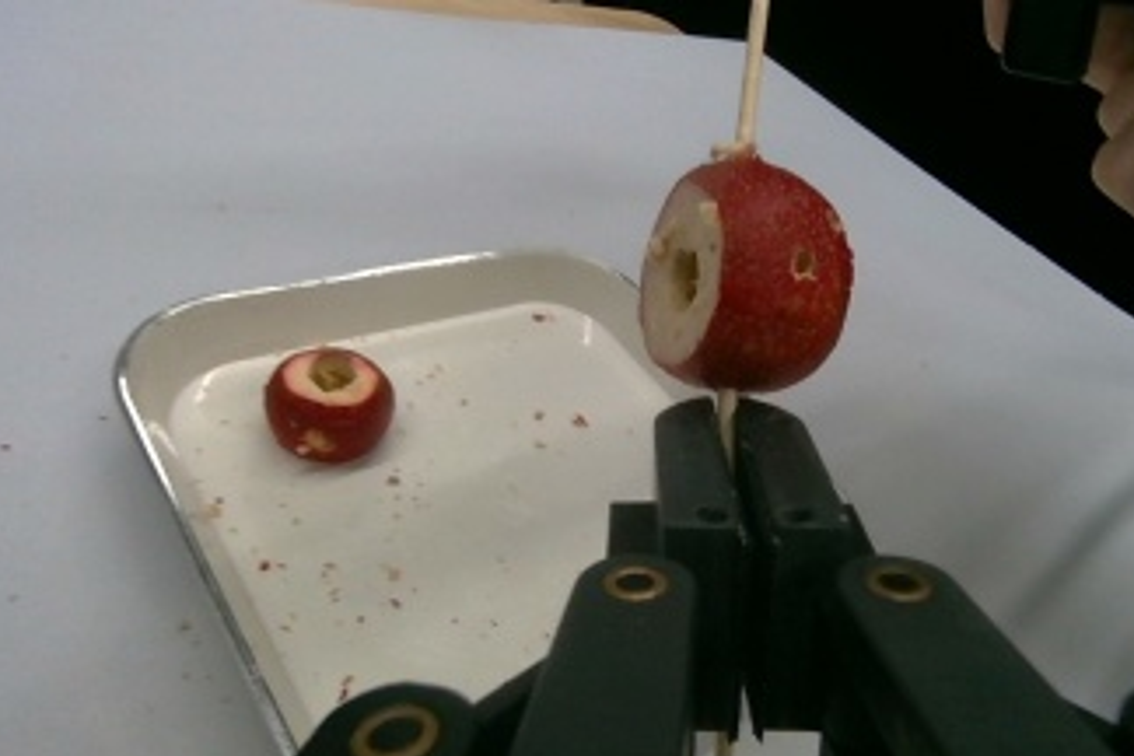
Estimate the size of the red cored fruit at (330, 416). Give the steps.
Real size ~ 2.9 cm
Edge pixels: (330, 348), (330, 460)
Size in the image = 460 - 348 = 112 px
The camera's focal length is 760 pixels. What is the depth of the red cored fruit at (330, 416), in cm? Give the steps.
Depth = focal length * real size / size in the image = 760 * 2.9 / 112 = 19.7 cm
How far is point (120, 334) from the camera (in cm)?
19.7
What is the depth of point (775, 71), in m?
0.566
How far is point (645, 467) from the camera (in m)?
0.221
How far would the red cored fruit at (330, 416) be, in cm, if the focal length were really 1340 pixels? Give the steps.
Depth = focal length * real size / size in the image = 1340 * 2.9 / 112 = 34.7 cm
